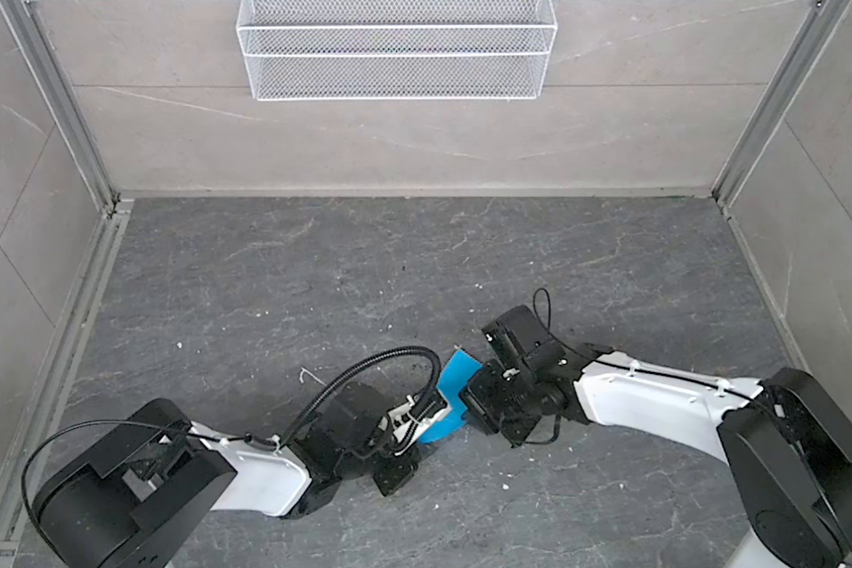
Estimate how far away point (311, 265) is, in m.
1.13
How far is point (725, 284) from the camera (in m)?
1.11
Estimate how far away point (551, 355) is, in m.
0.75
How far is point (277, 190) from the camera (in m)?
1.27
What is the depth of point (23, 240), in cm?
100.2
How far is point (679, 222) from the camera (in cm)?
120.4
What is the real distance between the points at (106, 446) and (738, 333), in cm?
95.7
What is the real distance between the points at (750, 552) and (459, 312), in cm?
56.7
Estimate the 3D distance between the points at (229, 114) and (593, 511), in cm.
84.8
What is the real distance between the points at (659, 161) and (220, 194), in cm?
83.9
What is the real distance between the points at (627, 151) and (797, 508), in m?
0.84
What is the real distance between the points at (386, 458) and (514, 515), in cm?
20.2
